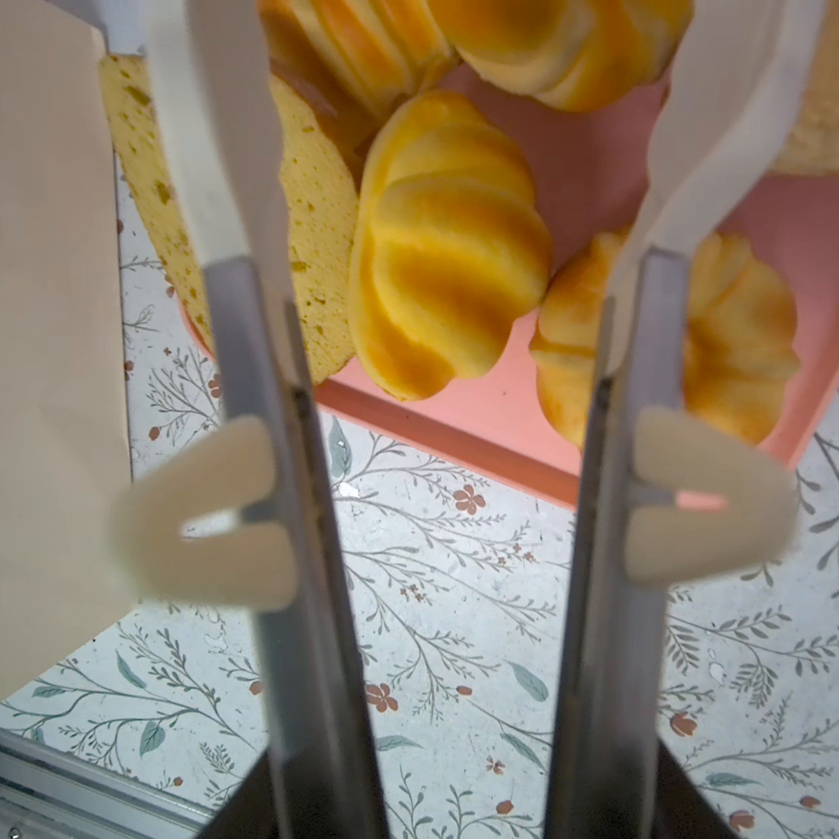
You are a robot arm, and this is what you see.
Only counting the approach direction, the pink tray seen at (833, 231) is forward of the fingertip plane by 4.4 in.
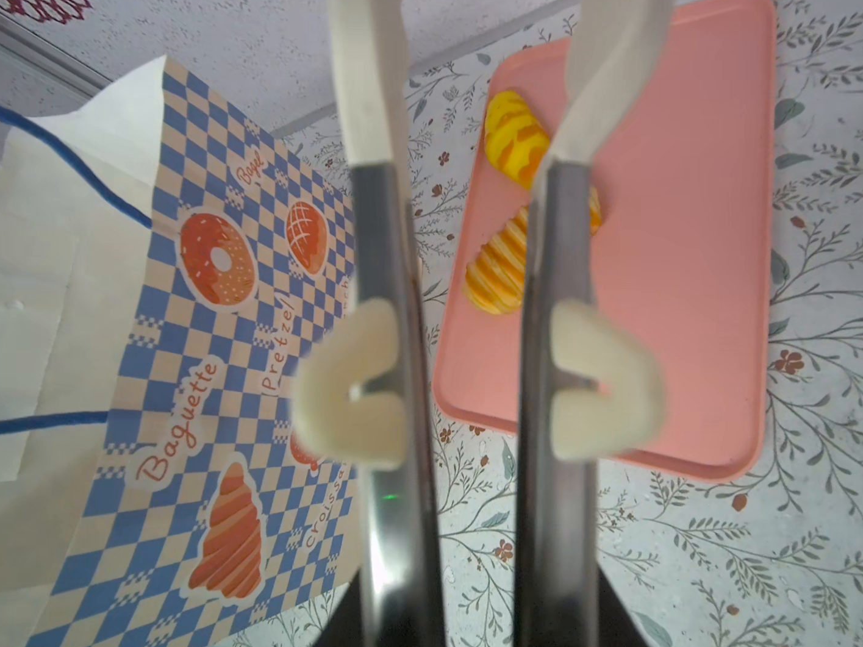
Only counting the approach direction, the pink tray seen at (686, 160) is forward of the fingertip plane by 11.5 in.
